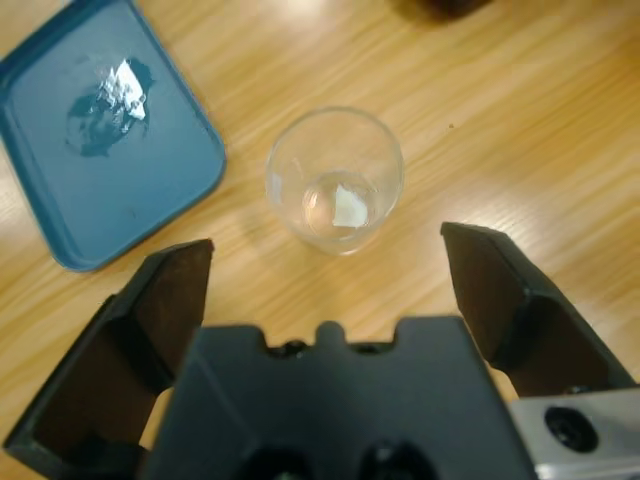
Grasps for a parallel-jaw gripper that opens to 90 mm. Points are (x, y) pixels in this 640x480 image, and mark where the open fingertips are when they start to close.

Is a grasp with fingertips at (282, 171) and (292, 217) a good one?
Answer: No

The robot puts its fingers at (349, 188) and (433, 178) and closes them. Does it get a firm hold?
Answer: Yes

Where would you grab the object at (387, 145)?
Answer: [[349, 186], [394, 110]]

